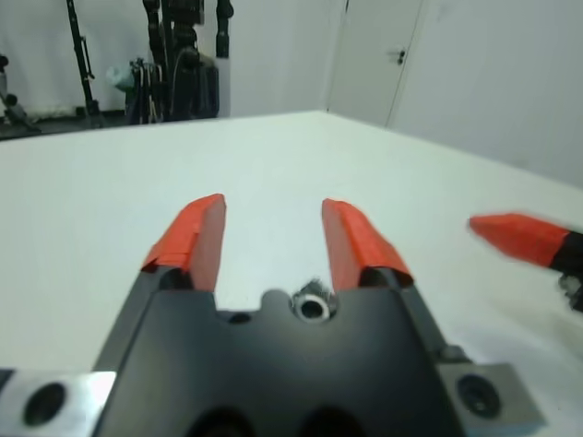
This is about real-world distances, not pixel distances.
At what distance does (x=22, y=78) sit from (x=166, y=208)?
429.3cm

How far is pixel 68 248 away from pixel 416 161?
60.8 centimetres

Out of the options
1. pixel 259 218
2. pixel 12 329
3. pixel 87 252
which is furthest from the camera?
pixel 259 218

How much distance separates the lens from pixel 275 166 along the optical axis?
494 mm

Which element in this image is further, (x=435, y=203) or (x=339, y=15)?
(x=339, y=15)

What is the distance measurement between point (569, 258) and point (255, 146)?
523 millimetres

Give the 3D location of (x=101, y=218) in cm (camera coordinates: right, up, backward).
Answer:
(-20.9, 0.0, -29.3)

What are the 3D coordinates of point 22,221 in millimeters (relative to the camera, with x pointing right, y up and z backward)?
(-284, -3, -273)

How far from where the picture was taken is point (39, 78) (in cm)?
309.7

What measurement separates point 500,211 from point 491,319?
0.26 meters

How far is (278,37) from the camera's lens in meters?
3.40

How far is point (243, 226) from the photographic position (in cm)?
31.2

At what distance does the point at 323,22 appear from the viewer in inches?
137.24

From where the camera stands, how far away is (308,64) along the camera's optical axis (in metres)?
3.67

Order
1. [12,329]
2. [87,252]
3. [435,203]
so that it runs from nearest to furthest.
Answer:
[12,329] → [87,252] → [435,203]

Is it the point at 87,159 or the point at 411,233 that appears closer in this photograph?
the point at 411,233

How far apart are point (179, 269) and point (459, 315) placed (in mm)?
239

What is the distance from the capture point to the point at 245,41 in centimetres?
329.2

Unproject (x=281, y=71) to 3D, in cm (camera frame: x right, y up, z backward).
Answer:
(-12.7, 186.4, -359.2)

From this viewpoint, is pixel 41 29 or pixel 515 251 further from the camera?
pixel 41 29

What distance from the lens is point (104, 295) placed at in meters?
0.20

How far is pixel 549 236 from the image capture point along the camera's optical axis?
169 millimetres

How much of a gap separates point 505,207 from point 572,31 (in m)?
2.05
